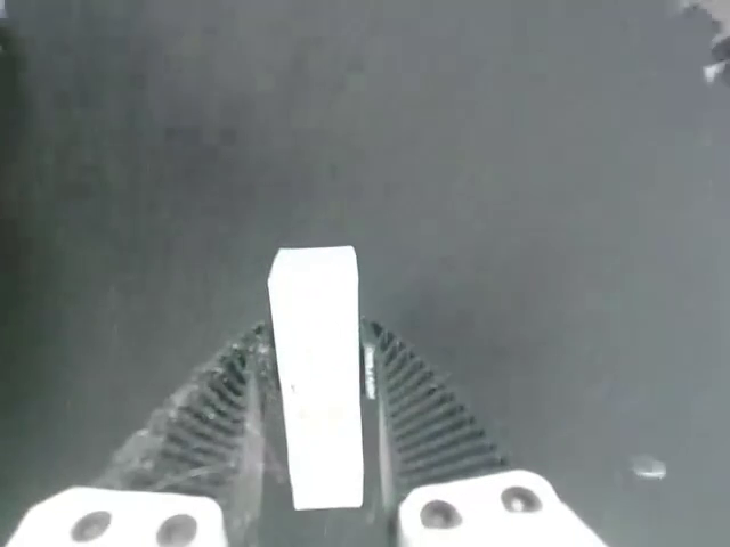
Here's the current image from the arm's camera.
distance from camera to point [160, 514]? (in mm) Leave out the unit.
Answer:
75
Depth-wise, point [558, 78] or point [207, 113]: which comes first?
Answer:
point [207, 113]
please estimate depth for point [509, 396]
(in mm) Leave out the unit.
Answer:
272
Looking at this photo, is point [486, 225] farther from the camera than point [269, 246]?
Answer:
yep
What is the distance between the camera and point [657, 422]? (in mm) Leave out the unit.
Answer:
306
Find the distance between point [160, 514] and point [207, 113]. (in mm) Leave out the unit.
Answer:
182
